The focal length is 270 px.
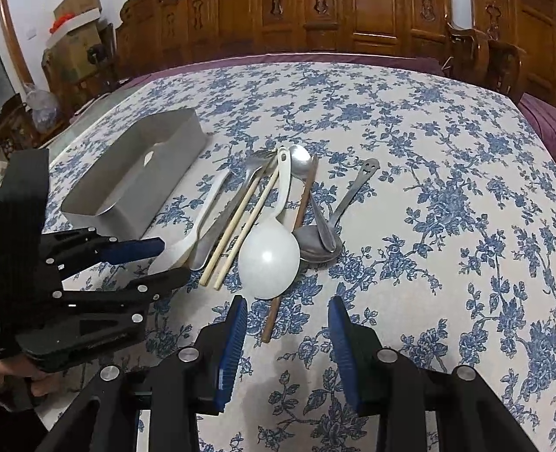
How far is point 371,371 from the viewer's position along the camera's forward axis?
0.226ft

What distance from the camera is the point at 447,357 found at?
14.3 cm

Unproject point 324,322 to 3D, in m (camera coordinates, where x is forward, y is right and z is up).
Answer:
(0.180, 0.033, -0.068)

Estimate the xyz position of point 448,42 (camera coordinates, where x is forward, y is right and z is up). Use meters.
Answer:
(0.784, 0.721, 0.808)

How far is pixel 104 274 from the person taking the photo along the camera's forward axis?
24.1cm

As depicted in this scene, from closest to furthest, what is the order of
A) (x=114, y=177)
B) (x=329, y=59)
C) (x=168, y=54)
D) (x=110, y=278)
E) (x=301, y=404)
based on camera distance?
(x=301, y=404) → (x=110, y=278) → (x=114, y=177) → (x=329, y=59) → (x=168, y=54)

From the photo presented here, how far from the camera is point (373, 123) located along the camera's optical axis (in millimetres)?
344

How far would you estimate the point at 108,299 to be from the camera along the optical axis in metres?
0.141

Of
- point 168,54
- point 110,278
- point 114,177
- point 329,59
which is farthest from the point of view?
point 168,54

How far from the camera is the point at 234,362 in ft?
0.275

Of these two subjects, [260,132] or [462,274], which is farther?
[260,132]

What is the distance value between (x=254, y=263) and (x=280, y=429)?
0.121 metres

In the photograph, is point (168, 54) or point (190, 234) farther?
point (168, 54)

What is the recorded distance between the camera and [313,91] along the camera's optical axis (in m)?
0.443

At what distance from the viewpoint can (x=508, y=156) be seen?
0.877 feet

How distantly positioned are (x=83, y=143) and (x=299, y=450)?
2.422 ft

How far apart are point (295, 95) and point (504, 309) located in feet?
1.452

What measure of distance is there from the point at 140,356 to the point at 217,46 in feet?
5.025

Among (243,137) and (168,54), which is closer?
(243,137)

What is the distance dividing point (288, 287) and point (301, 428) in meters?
0.106

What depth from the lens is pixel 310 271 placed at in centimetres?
21.0

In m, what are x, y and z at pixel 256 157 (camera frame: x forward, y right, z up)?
(0.307, -0.026, 0.080)

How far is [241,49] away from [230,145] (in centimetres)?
118.0
